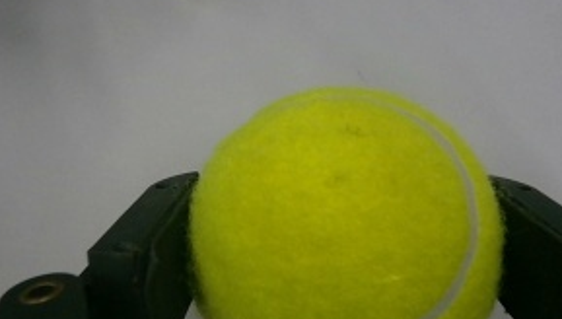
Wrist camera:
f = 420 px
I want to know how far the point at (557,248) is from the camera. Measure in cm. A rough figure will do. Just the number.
7
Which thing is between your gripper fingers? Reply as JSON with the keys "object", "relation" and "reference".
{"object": "tennis ball", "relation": "between", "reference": "gripper fingers"}
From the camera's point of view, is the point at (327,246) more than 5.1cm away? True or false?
true
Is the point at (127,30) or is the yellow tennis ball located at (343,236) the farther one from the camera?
point at (127,30)
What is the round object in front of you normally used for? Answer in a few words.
Playing tennis
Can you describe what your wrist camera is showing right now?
A fuzzy yellow tennis ball with a pale curved seam is between the two dark gripper fingers. Behind it is a plain, light grey or white surface with nothing else clearly visible on it.
